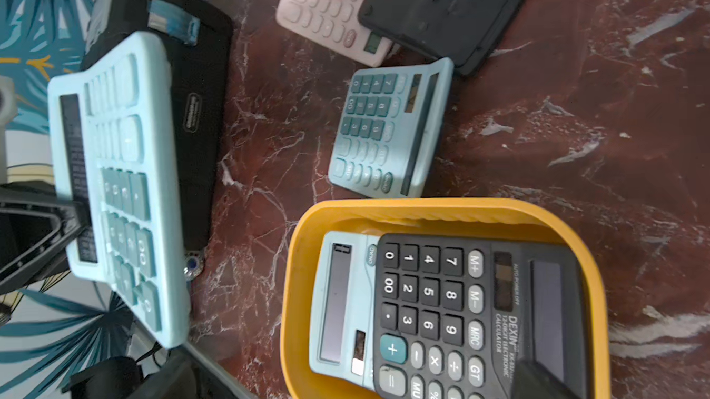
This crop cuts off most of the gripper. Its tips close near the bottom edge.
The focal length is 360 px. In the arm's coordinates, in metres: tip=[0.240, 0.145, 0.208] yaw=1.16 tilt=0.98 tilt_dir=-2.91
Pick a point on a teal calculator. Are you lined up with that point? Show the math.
Teal calculator: at (387, 129)
Where the gripper would land if it went straight down: (533, 327)
Error right in the picture: about -0.112 m
Error up in the picture: about 0.151 m
Picture right, in the arm's axes = (cos(yaw), sin(yaw)) = (cos(1.16), sin(1.16)) = (0.399, 0.917)
Picture up, in the arm's axes = (-sin(yaw), cos(yaw)) = (-0.917, 0.399)
Move = error right * picture right + error up * picture up = -0.112 * (0.399, 0.917) + 0.151 * (-0.917, 0.399) = (-0.183, -0.042) m
Target = tip + move = (0.240, 0.145) + (-0.183, -0.042) = (0.057, 0.103) m
Distance to move = sqrt((-0.183)^2 + (-0.042)^2) = 0.188 m
Lined up (within 0.02 m)? 0.188 >= 0.02, so no
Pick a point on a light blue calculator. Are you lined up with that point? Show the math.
Light blue calculator: at (340, 298)
Where the gripper would land if it went straight down: (533, 327)
Error right in the picture: about -0.160 m
Error up in the picture: about 0.009 m
Picture right, in the arm's axes = (cos(yaw), sin(yaw)) = (cos(1.16), sin(1.16)) = (0.399, 0.917)
Picture up, in the arm's axes = (-sin(yaw), cos(yaw)) = (-0.917, 0.399)
Move = error right * picture right + error up * picture up = -0.160 * (0.399, 0.917) + 0.009 * (-0.917, 0.399) = (-0.072, -0.143) m
Target = tip + move = (0.240, 0.145) + (-0.072, -0.143) = (0.168, 0.002) m
Distance to move = sqrt((-0.072)^2 + (-0.143)^2) = 0.160 m
Lined up (within 0.02 m)? 0.160 >= 0.02, so no
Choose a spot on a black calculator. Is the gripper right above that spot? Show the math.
Black calculator: at (444, 327)
Where the gripper would land if it went straight down: (533, 327)
Error right in the picture: about -0.057 m
Error up in the picture: about -0.004 m
Picture right, in the arm's axes = (cos(yaw), sin(yaw)) = (cos(1.16), sin(1.16)) = (0.399, 0.917)
Picture up, in the arm's axes = (-sin(yaw), cos(yaw)) = (-0.917, 0.399)
Move = error right * picture right + error up * picture up = -0.057 * (0.399, 0.917) + (-0.004) * (-0.917, 0.399) = (-0.019, -0.054) m
Target = tip + move = (0.240, 0.145) + (-0.019, -0.054) = (0.221, 0.091) m
Distance to move = sqrt((-0.019)^2 + (-0.054)^2) = 0.057 m
Lined up (within 0.02 m)? 0.057 >= 0.02, so no
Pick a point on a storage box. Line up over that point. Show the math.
Storage box: at (296, 305)
Where the gripper would land if it went straight down: (533, 327)
Error right in the picture: about -0.199 m
Error up in the picture: about 0.003 m
Picture right, in the arm's axes = (cos(yaw), sin(yaw)) = (cos(1.16), sin(1.16)) = (0.399, 0.917)
Picture up, in the arm's axes = (-sin(yaw), cos(yaw)) = (-0.917, 0.399)
Move = error right * picture right + error up * picture up = -0.199 * (0.399, 0.917) + 0.003 * (-0.917, 0.399) = (-0.082, -0.181) m
Target = tip + move = (0.240, 0.145) + (-0.082, -0.181) = (0.158, -0.036) m
Distance to move = sqrt((-0.082)^2 + (-0.181)^2) = 0.199 m
Lined up before moving (within 0.02 m)? 0.199 >= 0.02, so no
